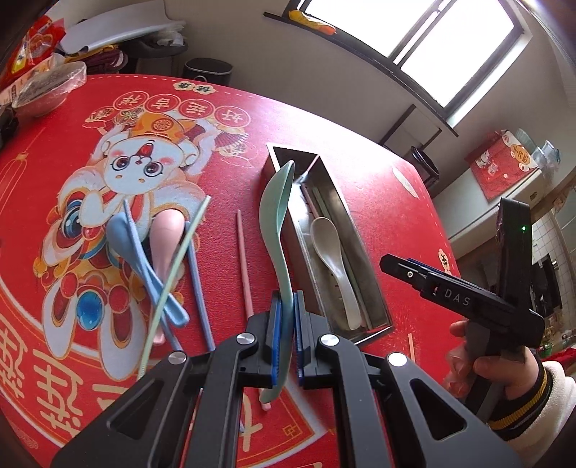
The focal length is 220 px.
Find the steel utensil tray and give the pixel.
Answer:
(293, 212)

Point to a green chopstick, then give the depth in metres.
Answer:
[172, 277], 0.178 metres

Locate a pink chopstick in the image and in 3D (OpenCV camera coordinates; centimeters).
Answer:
[243,259], at (-4.6, 2.2, 23.3)

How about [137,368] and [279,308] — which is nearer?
[279,308]

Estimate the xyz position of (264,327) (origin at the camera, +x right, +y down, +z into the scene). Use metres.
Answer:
(-0.009, 0.039, 0.092)

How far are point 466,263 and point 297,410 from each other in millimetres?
2313

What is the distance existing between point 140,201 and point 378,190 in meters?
0.432

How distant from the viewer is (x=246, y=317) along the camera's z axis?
208mm

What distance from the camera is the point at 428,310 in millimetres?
328

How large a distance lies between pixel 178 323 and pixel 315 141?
1.357 feet

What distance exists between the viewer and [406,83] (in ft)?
3.317

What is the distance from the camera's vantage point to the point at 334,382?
64 millimetres

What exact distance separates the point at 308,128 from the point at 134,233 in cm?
41.4

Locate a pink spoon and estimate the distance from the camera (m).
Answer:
(166, 234), 0.196 m

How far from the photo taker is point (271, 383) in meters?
0.067

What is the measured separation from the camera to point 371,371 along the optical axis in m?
0.068

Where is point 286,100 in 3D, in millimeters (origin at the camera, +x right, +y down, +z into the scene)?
(1, -788, 1082)

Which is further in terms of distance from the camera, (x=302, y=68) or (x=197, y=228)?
(x=302, y=68)

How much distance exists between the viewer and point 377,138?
1.320m

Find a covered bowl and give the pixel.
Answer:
(47, 90)

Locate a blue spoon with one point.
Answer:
[124,239]

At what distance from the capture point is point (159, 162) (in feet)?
0.824

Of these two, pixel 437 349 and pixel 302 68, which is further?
pixel 302 68
